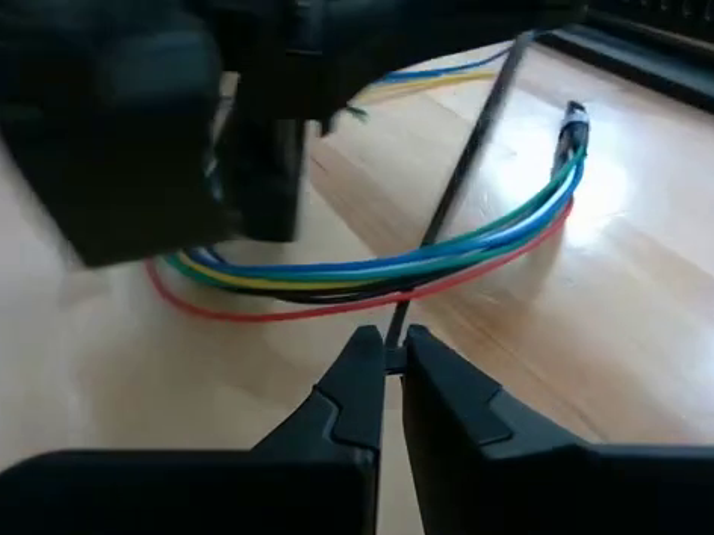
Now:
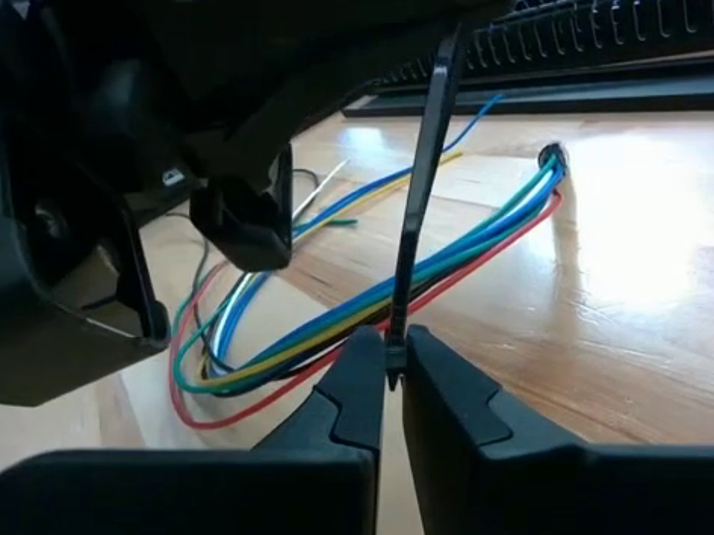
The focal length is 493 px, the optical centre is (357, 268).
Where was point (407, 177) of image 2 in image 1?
[432, 81]
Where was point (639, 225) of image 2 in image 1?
[632, 217]
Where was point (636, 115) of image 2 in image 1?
[665, 101]
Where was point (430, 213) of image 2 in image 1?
[442, 130]
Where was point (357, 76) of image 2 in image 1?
moved
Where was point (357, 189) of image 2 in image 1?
hidden
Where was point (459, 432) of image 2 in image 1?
on the gripper
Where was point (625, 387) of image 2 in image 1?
[575, 361]
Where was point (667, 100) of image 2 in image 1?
[700, 98]
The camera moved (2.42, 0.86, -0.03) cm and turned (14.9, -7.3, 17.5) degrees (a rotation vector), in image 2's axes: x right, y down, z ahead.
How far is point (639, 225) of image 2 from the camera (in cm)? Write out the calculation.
Match in image 1: (632, 217)
Lens distortion: small
Corrected for the turn = (632, 217) rotated by (-14.9, 7.3, -17.5) degrees = (704, 249)
Parallax in x = 704 - 639 = 65 px
Pixels from centre = 704 - 357 = 347 px
Depth = (focal length · move right - pixels from centre · move ahead) / parallax = (493 · 2.42 - 347 · (-0.03)) / 65 = (1193.06 - (-10.41)) / 65 = 1203.47 / 65 = 18.5 cm
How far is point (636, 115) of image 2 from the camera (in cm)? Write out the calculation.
Match in image 1: (665, 101)
Lens distortion: small
Corrected for the turn = (665, 101) rotated by (-14.9, 7.3, -17.5) degrees = (683, 133)
Parallax in x = 683 - 636 = 47 px
Pixels from centre = 683 - 357 = 326 px
Depth = (focal length · move right - pixels from centre · move ahead) / parallax = (493 · 2.42 - 326 · (-0.03)) / 47 = (1193.06 - (-9.78)) / 47 = 1202.84 / 47 = 25.6 cm
